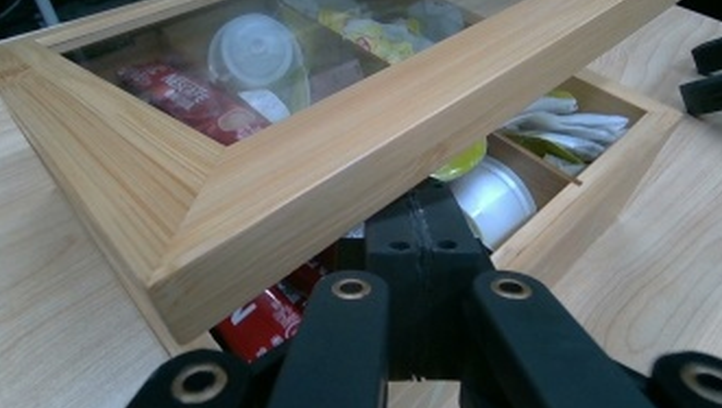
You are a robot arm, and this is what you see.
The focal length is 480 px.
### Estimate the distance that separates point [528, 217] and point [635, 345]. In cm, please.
around 8.3 centimeters

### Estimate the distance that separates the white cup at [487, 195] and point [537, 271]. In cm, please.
around 4.0 centimeters

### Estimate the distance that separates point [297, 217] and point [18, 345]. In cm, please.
around 20.1 centimeters

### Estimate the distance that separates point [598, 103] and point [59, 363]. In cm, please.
around 27.3 centimeters

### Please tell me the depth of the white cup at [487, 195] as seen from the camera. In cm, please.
around 20.1 centimeters

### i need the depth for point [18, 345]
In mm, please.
around 207 millimeters

